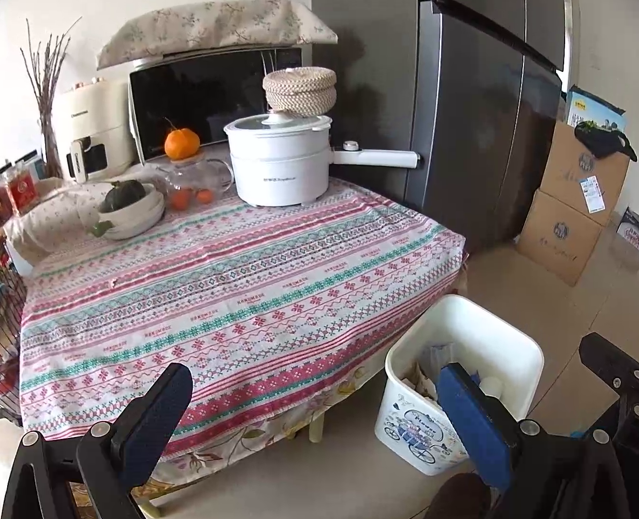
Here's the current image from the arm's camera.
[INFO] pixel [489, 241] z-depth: 1.025 m.
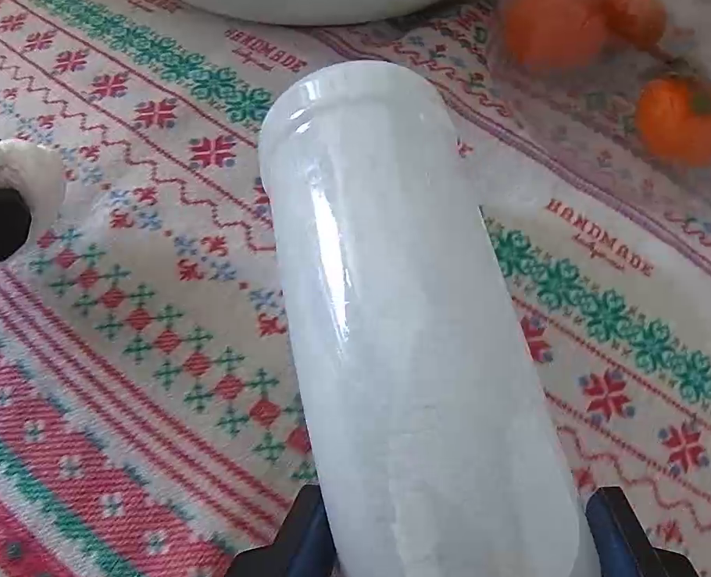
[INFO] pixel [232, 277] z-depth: 0.162 m.
